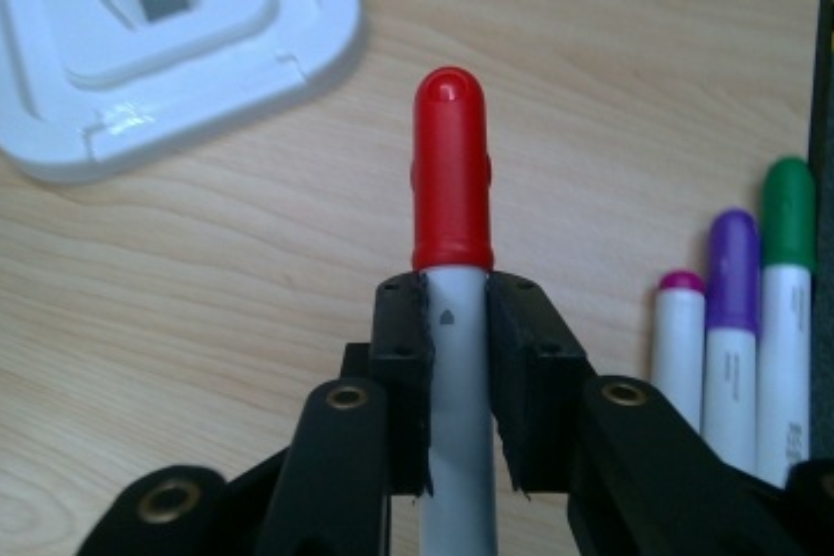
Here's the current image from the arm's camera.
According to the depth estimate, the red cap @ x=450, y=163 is 11.1 cm from the camera.
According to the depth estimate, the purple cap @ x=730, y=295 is 16.8 cm from the camera.
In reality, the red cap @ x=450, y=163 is 1.8 cm wide.
